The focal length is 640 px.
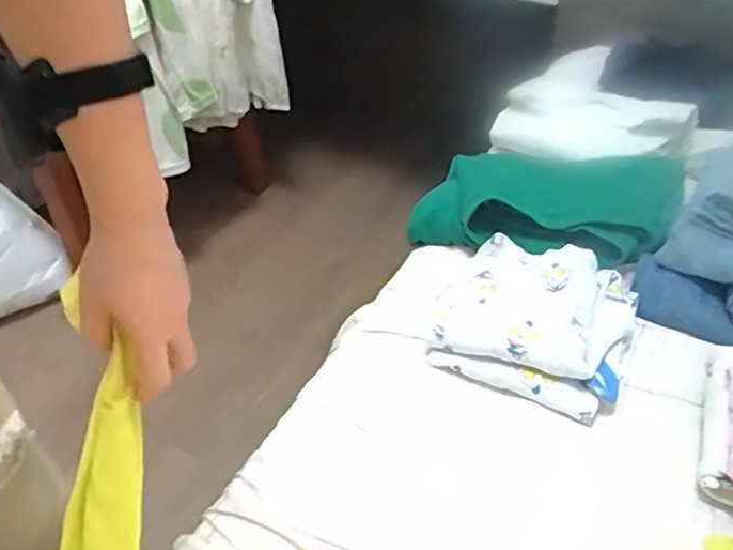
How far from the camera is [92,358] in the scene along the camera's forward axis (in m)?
1.430

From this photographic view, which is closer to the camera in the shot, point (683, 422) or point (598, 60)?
point (683, 422)

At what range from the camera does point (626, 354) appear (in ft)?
1.996

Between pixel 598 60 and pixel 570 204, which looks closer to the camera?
pixel 570 204

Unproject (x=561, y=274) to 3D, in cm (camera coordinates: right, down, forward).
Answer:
(19.0, -0.1, 62.5)

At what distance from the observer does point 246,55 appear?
140.3 centimetres

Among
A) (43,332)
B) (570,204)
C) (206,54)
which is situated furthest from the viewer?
(43,332)

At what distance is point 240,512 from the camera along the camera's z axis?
1.693ft

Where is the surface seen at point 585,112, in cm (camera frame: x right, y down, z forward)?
(30.7, -22.7, 89.8)

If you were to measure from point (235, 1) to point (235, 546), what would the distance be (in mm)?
1101

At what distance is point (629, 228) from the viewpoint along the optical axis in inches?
26.16

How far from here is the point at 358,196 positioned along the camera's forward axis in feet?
5.568

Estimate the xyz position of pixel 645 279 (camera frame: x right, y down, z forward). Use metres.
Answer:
(0.284, 0.005, 0.650)

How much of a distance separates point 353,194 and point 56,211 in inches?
28.62

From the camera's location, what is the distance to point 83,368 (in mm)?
1424

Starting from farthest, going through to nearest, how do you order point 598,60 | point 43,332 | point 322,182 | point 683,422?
point 322,182, point 43,332, point 598,60, point 683,422

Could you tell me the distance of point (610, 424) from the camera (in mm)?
558

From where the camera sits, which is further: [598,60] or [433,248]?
[598,60]

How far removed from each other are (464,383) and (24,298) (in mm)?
1151

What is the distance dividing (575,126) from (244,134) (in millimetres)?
996

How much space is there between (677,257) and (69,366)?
4.142ft

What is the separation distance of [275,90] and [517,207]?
0.875m

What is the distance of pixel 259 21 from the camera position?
1.372 m
